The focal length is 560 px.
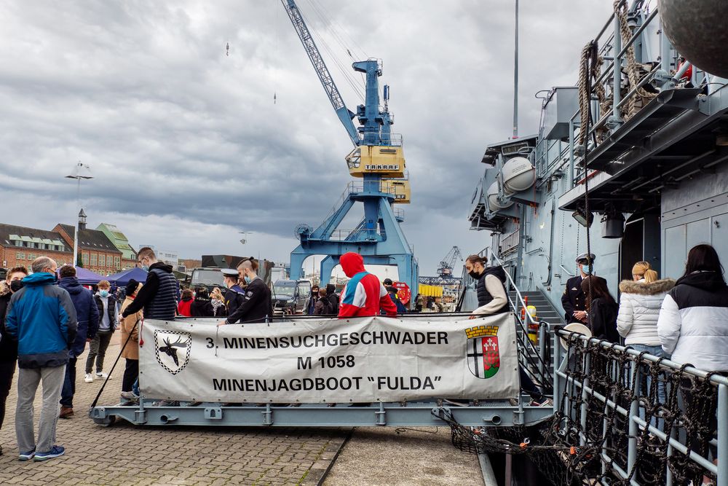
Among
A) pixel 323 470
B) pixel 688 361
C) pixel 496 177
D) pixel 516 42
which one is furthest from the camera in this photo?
pixel 516 42

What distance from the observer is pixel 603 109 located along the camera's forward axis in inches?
267

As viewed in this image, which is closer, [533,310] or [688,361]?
[688,361]

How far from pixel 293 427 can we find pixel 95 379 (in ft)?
16.4

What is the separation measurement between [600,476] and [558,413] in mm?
1088

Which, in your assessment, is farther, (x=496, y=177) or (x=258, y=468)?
(x=496, y=177)

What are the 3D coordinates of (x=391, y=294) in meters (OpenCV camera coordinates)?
(0.64, 1.22, 13.27)

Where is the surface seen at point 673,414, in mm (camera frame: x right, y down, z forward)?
(1654, 915, 3010)

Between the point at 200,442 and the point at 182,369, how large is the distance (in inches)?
33.0

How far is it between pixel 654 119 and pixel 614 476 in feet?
10.9

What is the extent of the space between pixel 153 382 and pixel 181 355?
17.7 inches

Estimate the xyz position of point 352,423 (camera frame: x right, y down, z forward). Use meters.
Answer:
(-0.12, 1.88, 5.85)

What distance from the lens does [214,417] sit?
6035 millimetres

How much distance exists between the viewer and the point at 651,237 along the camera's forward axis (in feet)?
28.3

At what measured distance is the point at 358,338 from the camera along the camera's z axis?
229 inches

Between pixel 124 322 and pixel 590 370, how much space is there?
566 cm

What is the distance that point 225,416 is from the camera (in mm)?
6051

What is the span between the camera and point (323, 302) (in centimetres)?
1299

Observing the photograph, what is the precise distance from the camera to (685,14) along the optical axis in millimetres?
2131

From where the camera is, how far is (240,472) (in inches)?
188

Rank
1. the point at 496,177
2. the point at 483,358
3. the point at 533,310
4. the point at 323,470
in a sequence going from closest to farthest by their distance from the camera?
the point at 323,470
the point at 483,358
the point at 533,310
the point at 496,177

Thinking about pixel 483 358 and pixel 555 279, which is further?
pixel 555 279

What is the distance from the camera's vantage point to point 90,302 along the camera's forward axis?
7113 millimetres
